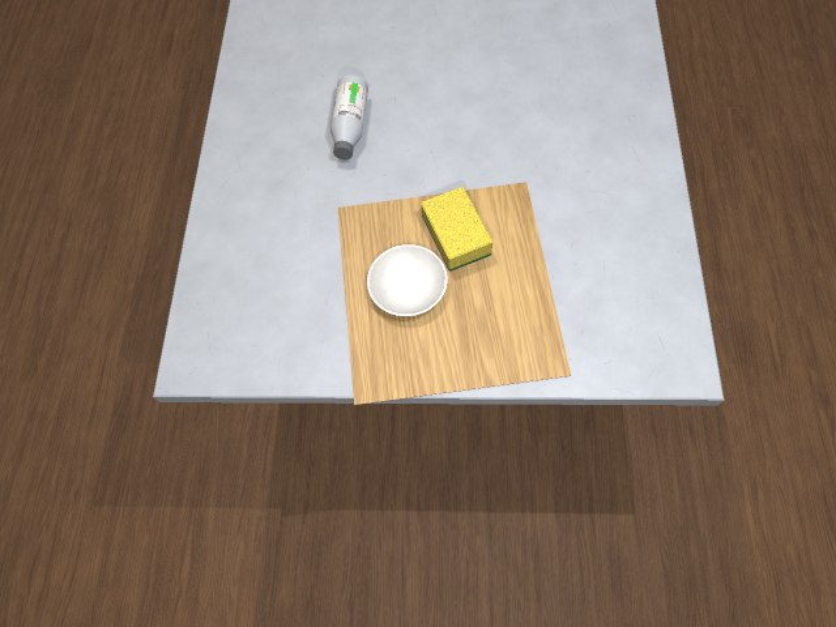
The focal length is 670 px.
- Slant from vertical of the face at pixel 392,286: 89°
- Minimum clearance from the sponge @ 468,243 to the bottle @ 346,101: 147 millimetres
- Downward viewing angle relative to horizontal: 65°
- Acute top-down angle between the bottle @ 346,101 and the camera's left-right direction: 86°
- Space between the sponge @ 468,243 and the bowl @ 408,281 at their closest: 6 millimetres
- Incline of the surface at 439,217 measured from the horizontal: 0°
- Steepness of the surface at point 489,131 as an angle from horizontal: 0°
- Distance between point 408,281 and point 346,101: 314 millimetres
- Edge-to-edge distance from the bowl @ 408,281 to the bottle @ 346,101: 179 millimetres
